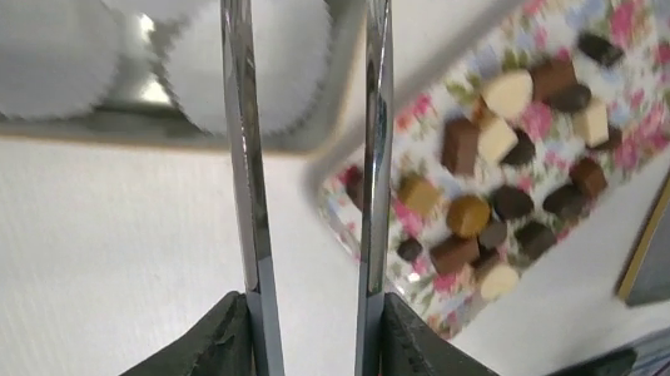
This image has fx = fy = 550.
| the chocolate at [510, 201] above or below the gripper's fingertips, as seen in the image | above |
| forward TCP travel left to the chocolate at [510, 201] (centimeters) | 19.6 |
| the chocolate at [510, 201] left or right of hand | right |
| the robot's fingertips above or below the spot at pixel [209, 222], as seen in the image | below |
